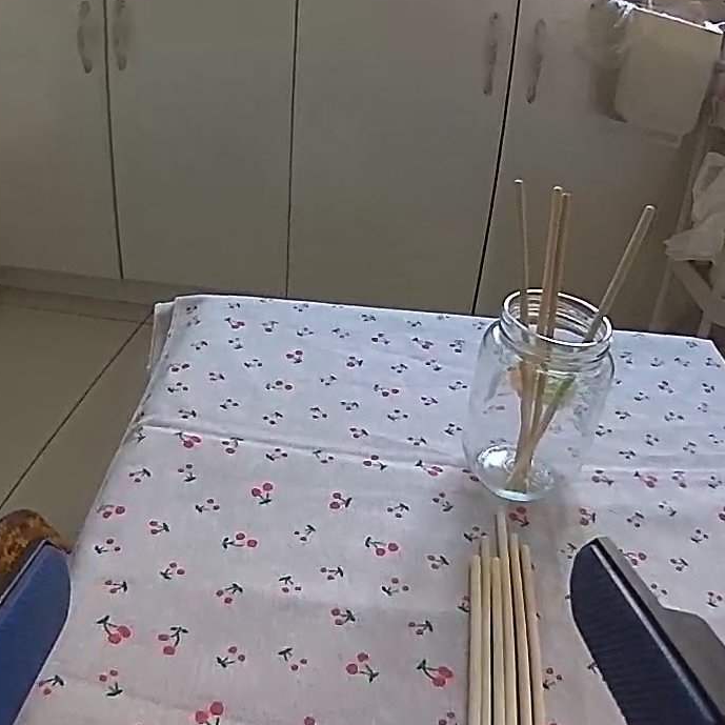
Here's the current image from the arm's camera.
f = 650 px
To slide the jar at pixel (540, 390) to the nearest side edge of the photo, which way should it move, right or left?
Answer:
right
A puck slides from the jar horizontally toward the left border of the image. Will it go over the image's central vertical line?
Answer:
yes
